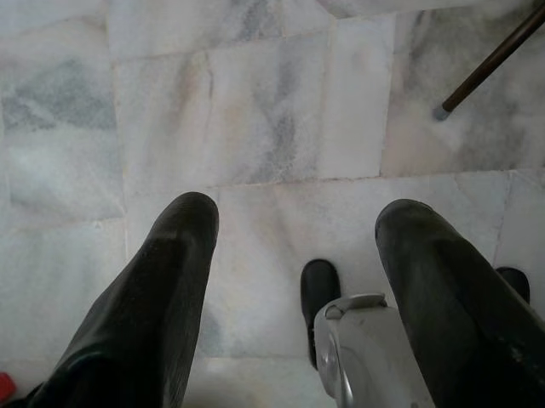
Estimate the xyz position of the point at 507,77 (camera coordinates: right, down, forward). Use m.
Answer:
(0.414, -0.219, 0.611)

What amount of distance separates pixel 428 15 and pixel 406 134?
0.23 metres

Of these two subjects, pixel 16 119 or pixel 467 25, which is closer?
pixel 467 25

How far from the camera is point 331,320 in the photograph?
0.32 metres

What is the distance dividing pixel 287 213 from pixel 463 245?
55.8cm

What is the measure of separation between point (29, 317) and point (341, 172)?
0.69 metres

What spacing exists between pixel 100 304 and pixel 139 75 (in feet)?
2.37

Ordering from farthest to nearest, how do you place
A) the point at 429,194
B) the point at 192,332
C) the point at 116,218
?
the point at 116,218 → the point at 429,194 → the point at 192,332

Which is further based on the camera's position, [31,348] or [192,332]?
[31,348]

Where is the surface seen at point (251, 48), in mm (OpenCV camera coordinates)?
(-47, -293, 660)

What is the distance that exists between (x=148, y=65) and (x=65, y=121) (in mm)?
208

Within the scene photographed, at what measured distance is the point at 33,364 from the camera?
0.69 meters

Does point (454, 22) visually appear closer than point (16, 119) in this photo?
Yes

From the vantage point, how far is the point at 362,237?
2.028 feet

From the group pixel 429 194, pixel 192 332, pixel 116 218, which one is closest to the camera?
pixel 192 332

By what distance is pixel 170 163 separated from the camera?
665 millimetres

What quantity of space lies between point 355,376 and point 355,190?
41.0 centimetres

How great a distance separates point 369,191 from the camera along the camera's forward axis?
2.037 feet

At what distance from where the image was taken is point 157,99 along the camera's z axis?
0.68 m

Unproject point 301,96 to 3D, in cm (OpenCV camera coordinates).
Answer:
(4.8, -19.5, 64.3)

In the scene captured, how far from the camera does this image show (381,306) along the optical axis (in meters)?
0.33

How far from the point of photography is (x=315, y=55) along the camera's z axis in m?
0.65

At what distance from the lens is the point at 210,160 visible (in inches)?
25.86
